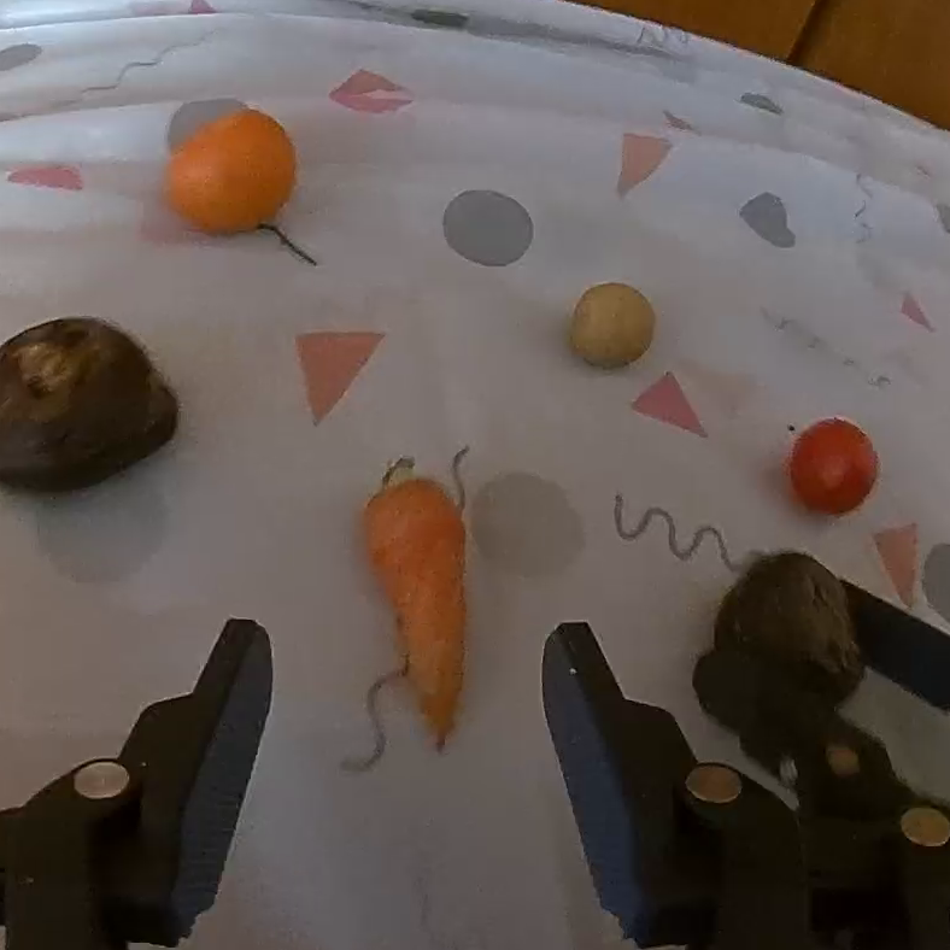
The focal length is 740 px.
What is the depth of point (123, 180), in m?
0.22
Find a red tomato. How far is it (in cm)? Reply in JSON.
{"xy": [834, 464], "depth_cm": 19.0}
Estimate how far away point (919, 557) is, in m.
0.20
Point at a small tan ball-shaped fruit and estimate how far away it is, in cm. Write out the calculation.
Location: (614, 323)
Edge pixels: (605, 367), (619, 283)
Size in pixels = sqrt((619 - 605)^2 + (367 - 283)^2) = 85 px
Physical size ≈ 2.5 cm
Distance = focal length * physical size / size in pixels = 740 * 2.5 / 85 = 21.8 cm
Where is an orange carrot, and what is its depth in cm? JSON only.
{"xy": [412, 525], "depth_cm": 15.5}
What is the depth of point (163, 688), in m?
0.14
